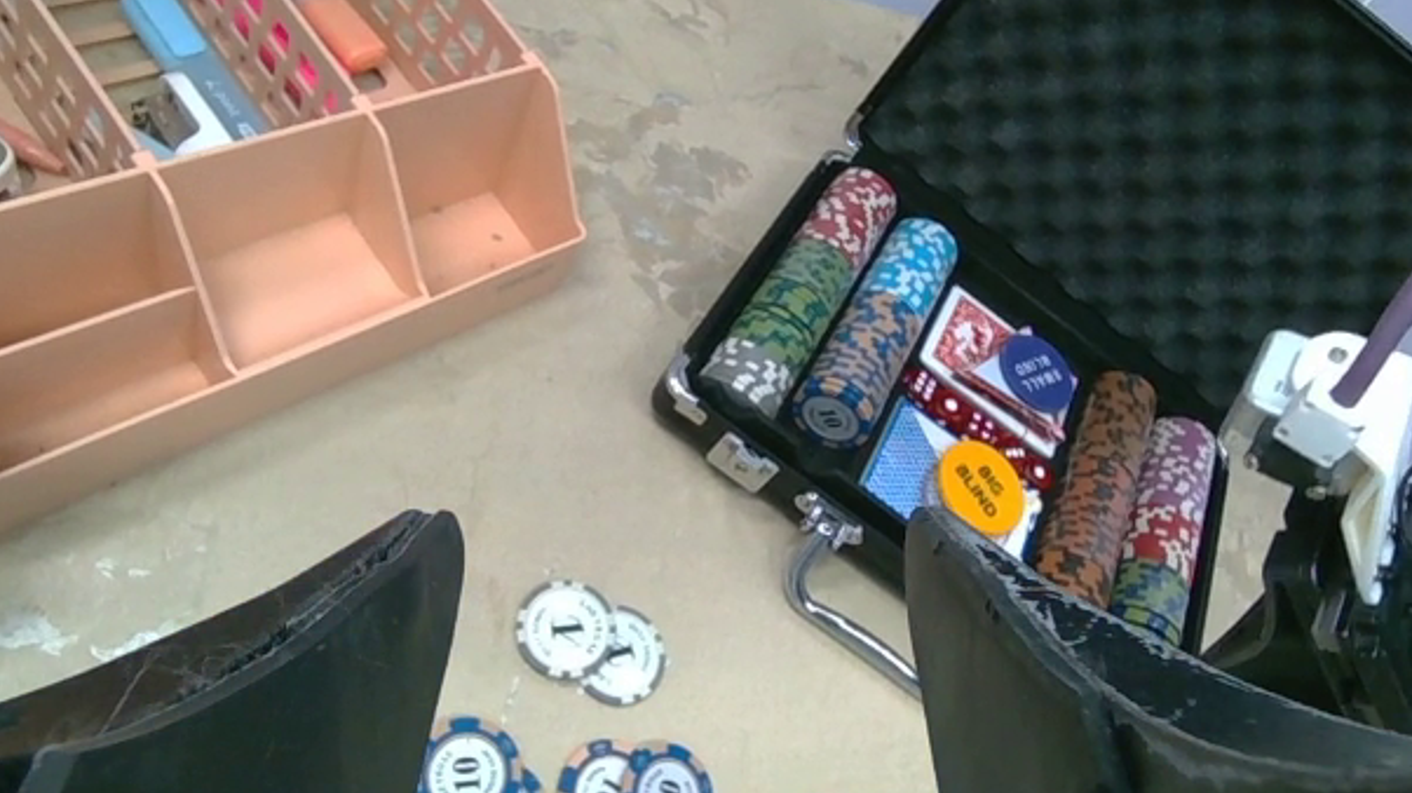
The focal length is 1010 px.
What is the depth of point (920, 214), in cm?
56.8
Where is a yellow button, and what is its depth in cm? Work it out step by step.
Location: (983, 498)
Opposite edges: (942, 458), (1020, 517)
Size in pixels = sqrt((1020 - 942)^2 + (517 - 458)^2) = 98 px
Physical size ≈ 4.8 cm
Distance from the camera = focal length * physical size / size in pixels = 1010 * 4.8 / 98 = 49.5 cm
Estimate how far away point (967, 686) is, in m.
0.111
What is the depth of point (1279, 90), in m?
0.488
